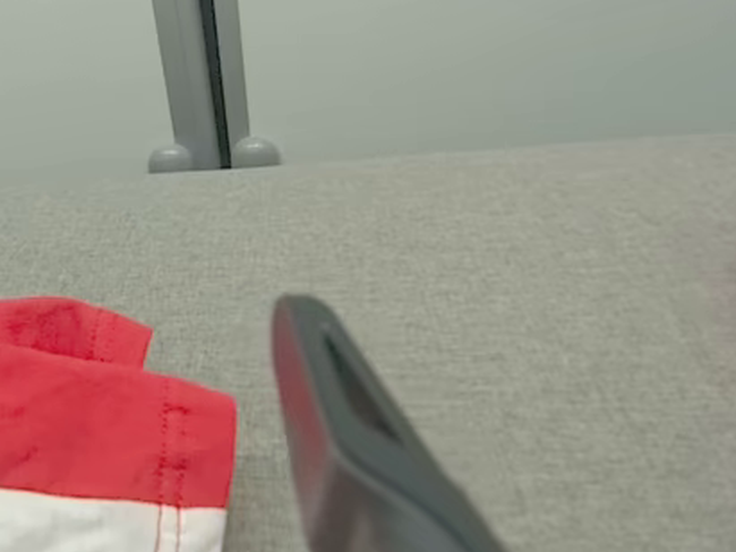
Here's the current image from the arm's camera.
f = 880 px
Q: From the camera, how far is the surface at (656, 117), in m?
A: Approximately 0.738m.
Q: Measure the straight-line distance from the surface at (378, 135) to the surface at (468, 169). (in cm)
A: About 31.3cm.
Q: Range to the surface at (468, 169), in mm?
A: Looks like 431mm.
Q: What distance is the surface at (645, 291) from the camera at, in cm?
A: About 33.4cm.
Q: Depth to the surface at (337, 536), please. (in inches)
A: It's 3.4in away.
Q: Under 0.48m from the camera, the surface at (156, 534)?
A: yes
